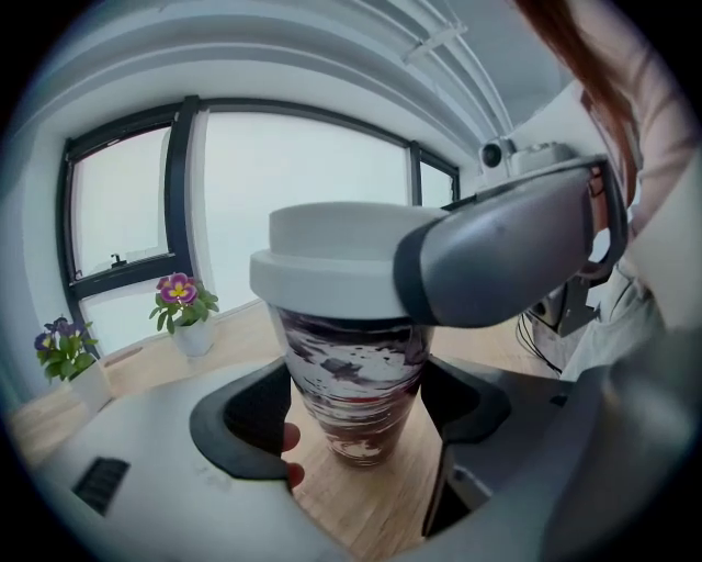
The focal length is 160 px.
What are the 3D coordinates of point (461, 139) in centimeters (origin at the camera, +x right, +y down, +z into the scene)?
(95.0, -123.2, 104.0)

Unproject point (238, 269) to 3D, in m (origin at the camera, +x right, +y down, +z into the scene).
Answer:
(-0.632, -0.055, 0.805)

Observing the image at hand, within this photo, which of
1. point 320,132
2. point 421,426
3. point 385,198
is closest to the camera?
point 421,426

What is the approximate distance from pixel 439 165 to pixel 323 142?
125.7 cm

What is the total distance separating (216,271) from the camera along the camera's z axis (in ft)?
2.444

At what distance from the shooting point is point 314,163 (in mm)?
885

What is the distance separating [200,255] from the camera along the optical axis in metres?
0.675

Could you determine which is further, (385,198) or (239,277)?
(385,198)

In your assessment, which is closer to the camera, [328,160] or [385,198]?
[328,160]

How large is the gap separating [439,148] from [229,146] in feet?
5.626

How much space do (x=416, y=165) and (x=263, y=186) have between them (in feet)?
4.088

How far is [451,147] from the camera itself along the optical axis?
1186 mm

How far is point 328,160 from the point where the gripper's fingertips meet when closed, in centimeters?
117.0

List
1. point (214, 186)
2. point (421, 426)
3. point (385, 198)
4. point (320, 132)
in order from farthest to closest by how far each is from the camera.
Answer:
point (385, 198)
point (320, 132)
point (214, 186)
point (421, 426)

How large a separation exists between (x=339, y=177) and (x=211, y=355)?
1129 mm

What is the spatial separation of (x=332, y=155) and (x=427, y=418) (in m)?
1.271

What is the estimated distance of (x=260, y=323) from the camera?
358mm

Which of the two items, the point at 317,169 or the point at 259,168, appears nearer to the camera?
the point at 259,168

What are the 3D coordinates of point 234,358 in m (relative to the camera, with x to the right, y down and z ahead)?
(-0.209, 0.139, 0.237)

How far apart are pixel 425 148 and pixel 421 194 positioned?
50.7 centimetres

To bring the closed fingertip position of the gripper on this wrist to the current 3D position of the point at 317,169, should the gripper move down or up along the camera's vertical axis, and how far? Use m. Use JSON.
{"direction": "up", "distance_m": 0.738}

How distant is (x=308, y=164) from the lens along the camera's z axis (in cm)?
87.1

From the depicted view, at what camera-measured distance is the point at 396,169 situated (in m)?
1.227

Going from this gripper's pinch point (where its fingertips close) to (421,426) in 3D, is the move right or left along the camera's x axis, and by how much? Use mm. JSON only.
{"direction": "right", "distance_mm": 66}

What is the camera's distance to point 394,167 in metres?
1.211

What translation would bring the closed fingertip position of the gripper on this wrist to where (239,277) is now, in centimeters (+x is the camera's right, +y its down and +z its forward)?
(-64.0, -6.6, 70.6)

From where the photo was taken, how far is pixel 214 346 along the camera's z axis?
26.2 centimetres
